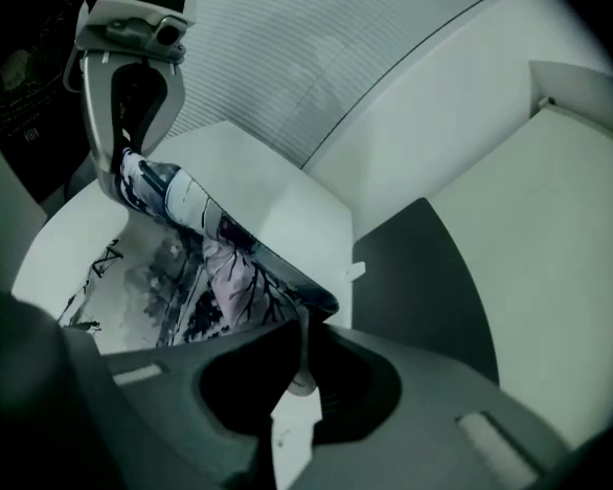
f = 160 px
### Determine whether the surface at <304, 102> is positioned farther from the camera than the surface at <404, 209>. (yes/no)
Yes.

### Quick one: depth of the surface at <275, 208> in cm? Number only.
37.4

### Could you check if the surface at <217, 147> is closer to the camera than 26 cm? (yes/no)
No.

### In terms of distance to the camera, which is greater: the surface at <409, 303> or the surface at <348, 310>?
surface at <348, 310>

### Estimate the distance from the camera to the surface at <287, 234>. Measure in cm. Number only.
35.6

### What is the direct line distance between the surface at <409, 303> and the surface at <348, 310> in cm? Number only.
14.8

